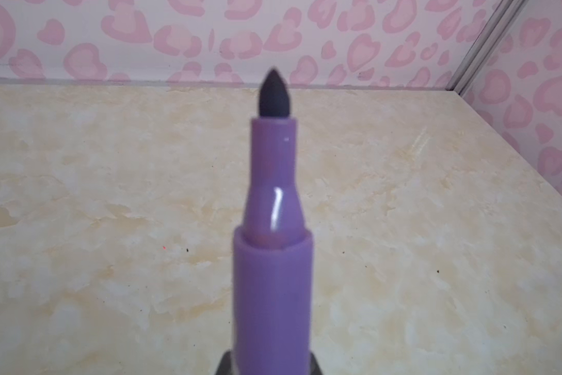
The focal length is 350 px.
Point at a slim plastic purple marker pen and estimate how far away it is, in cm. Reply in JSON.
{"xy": [274, 239], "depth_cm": 5.7}
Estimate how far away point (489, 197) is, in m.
0.563
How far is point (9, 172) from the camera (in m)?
0.386
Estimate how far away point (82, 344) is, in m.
0.292
